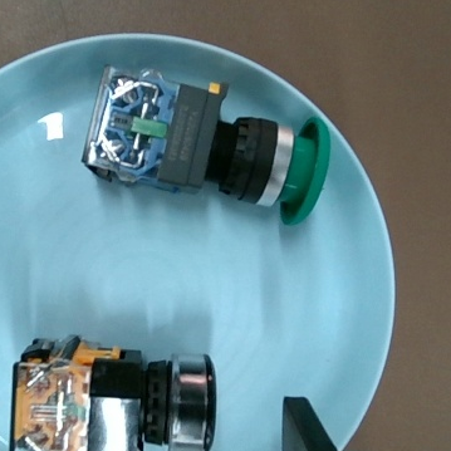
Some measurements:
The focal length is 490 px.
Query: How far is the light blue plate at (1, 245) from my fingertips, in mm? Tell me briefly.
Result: From the end effector fingertips to the light blue plate at (1, 245) it is 77 millimetres.
